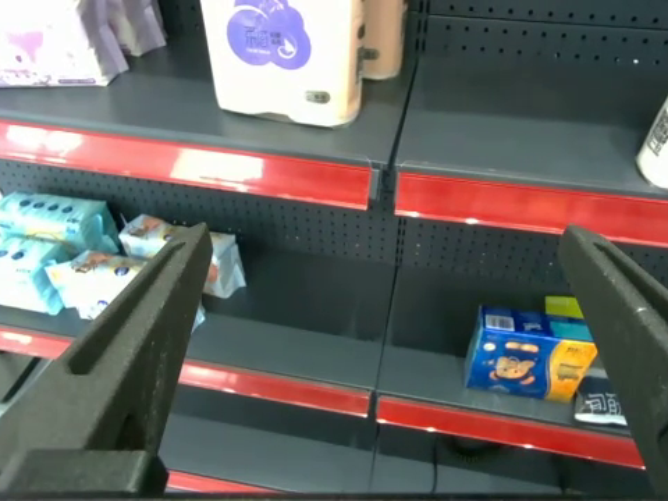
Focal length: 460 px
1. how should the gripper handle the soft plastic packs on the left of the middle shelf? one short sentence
Grip them gently around the middle so the soft wrap doesn't tear or get crushed.
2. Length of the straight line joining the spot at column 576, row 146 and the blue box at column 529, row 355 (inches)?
12 inches.
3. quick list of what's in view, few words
Gripper fingers, dark shelves with red edge strips, soft packs, boxes
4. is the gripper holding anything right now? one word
No
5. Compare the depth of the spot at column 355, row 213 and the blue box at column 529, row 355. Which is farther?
The spot at column 355, row 213.
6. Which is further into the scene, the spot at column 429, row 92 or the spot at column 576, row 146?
The spot at column 429, row 92.
